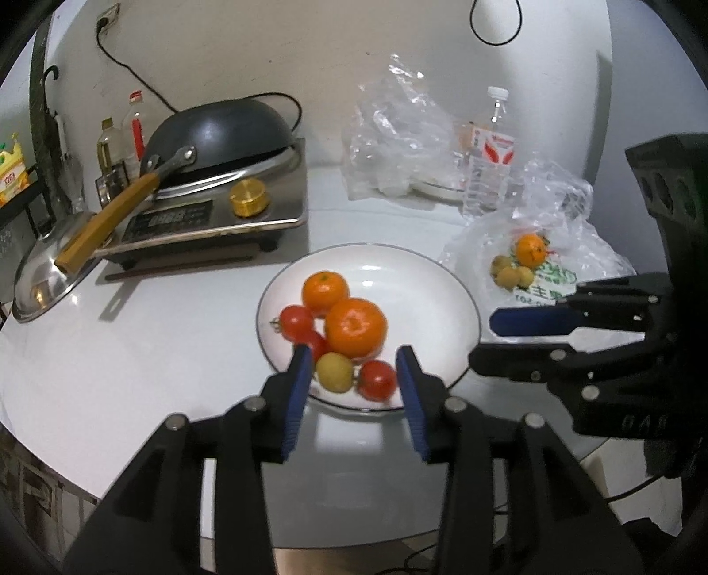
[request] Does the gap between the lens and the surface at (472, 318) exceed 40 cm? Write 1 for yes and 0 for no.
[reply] 0
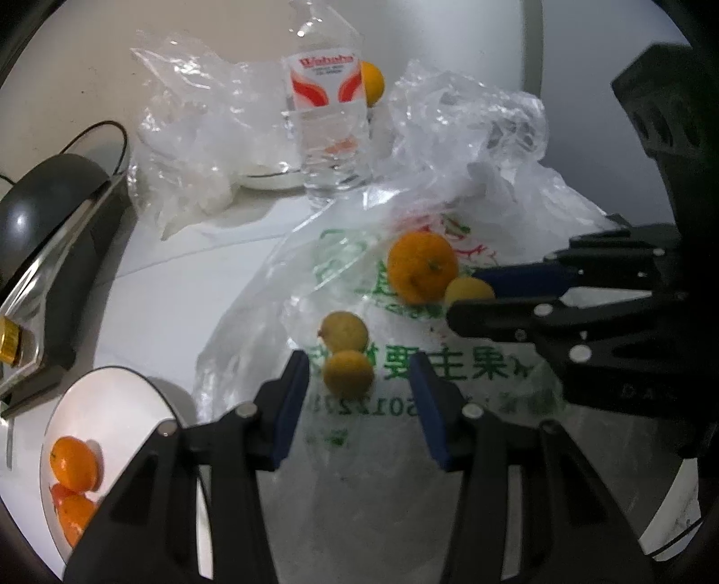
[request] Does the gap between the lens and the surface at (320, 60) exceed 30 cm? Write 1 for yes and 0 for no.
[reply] 0
